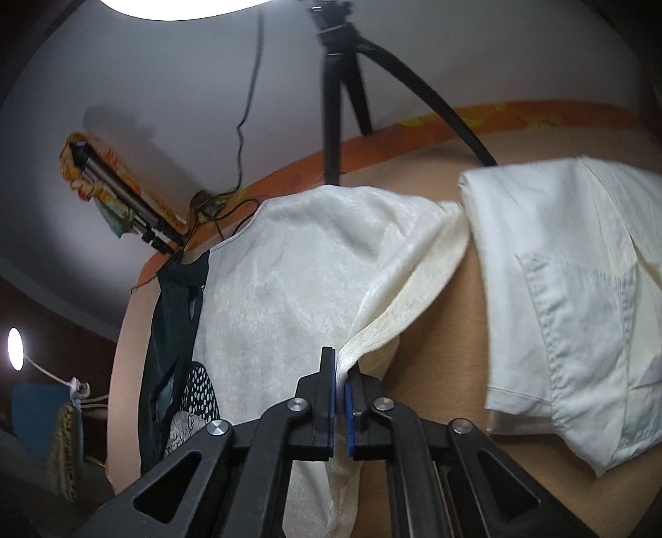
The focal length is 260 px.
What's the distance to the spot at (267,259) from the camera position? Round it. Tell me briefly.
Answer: Maybe 26 centimetres.
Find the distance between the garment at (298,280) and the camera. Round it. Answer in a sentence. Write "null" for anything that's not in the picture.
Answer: I'd estimate 22 centimetres.
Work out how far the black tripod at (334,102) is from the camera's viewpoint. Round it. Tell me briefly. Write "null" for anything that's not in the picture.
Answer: 16 centimetres or so.
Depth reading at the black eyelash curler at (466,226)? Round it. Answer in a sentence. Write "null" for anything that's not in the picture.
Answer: null
